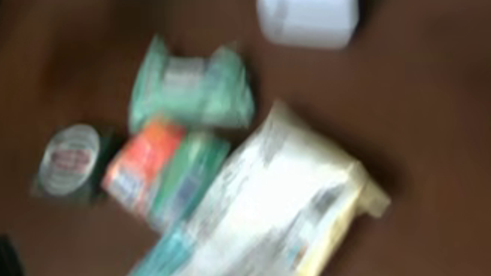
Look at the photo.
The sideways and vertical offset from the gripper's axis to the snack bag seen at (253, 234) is 0.3 cm left and 18.3 cm down.
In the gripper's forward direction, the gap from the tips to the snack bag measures 21.1 cm.
